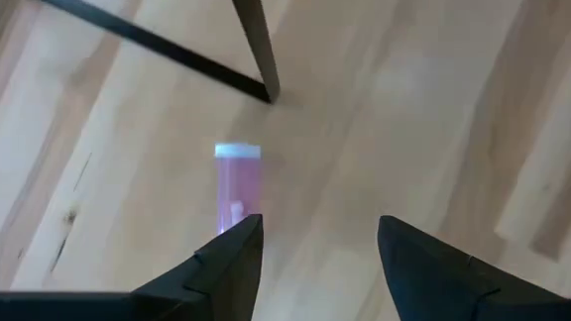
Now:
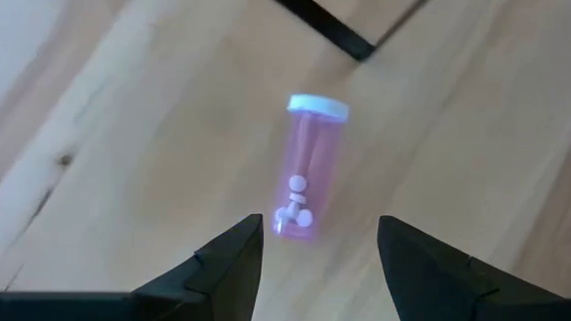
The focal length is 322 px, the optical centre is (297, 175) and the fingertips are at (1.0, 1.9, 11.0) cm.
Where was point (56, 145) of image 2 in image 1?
[63, 208]
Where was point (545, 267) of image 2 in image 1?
[467, 243]
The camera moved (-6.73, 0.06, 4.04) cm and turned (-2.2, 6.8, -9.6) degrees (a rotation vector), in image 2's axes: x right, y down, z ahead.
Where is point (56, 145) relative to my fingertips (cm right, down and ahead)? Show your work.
In image 1: (63, 208)
Lens distortion: small
Corrected for the turn = (63, 208) rotated by (2.2, -6.8, 9.6) degrees = (-2, 151)
Parallax in x = -2 - 56 = -58 px
Pixels from centre = -2 - 297 = -299 px
Depth = (focal length * move right - pixels from centre * move ahead) / parallax = (322 * (-6.73) - (-299) * 4.04) / (-58) = (-2167.06 - (-1207.96)) / (-58) = -959.1 / (-58) = 16.5 cm
Right of the camera ~ -12.5 cm
Down from the camera ~ -1.6 cm
Offset = (right, down, depth) - fingertips = (-12.5, -1.6, 16.5) - (1.0, 1.9, 11.0) = (-13.5, -3.5, 5.5) cm
Between the fingers? no
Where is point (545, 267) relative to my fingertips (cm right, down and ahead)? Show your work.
In image 1: (467, 243)
Lens distortion: small
Corrected for the turn = (467, 243) rotated by (2.2, -6.8, 9.6) degrees = (408, 250)
Parallax in x = 408 - 545 = -137 px
Pixels from centre = 408 - 297 = 111 px
Depth = (focal length * move right - pixels from centre * move ahead) / parallax = (322 * (-6.73) - 111 * 4.04) / (-137) = (-2167.06 - 448.44) / (-137) = -2615.5 / (-137) = 19.1 cm
Right of the camera ~ 14.9 cm
Down from the camera ~ 5.5 cm
Offset = (right, down, depth) - fingertips = (14.9, 5.5, 19.1) - (1.0, 1.9, 11.0) = (13.9, 3.6, 8.1) cm
Between the fingers? no
